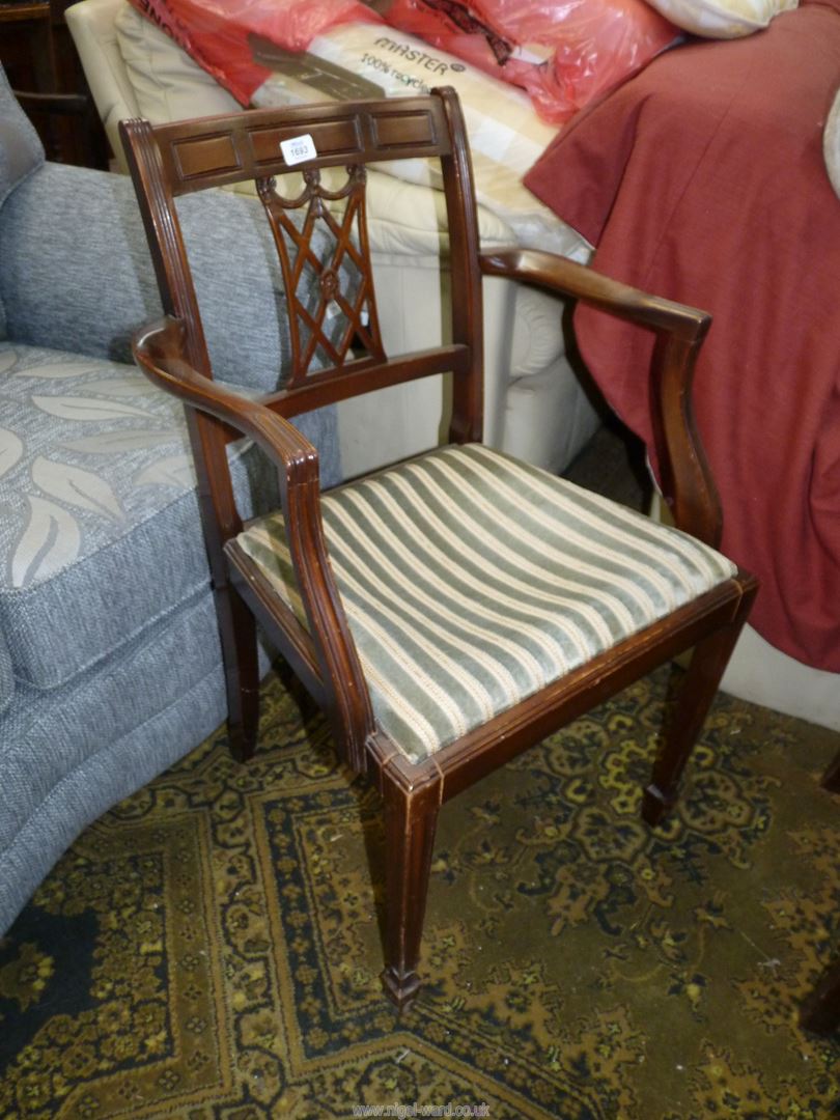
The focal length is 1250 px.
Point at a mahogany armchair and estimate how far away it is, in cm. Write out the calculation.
Position in the image: (431, 533)
Endpoints: (250, 116), (653, 822)
Span in the image = √((653 − 250)² + (822 − 116)²) = 813 px
True span ≈ 93.2 cm
Depth = focal length × true span ÷ span in the image = 1250 × 93.2 ÷ 813 = 143.3 cm
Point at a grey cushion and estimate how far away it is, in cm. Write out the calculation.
Position in the image: (484, 584)
Endpoints: (282, 593), (732, 567)
Span in the image = √((732 − 282)² + (593 − 567)²) = 451 px
True span ≈ 51.5 cm
Depth = focal length × true span ÷ span in the image = 1250 × 51.5 ÷ 451 = 142.7 cm
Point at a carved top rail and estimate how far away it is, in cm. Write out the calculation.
Position in the image: (328, 138)
Endpoints: (163, 156), (445, 124)
Span in the image = √((445 − 163)² + (156 − 124)²) = 284 px
True span ≈ 32.3 cm
Depth = focal length × true span ÷ span in the image = 1250 × 32.3 ÷ 284 = 142.2 cm
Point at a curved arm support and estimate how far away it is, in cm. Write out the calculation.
Position in the image: (298, 522)
Endpoints: (170, 317), (365, 767)
Span in the image = √((365 − 170)² + (767 − 317)²) = 490 px
True span ≈ 49.5 cm
Depth = focal length × true span ÷ span in the image = 1250 × 49.5 ÷ 490 = 126.3 cm
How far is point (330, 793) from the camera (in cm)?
178.0
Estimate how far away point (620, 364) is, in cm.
179.1
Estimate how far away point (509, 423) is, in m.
2.069
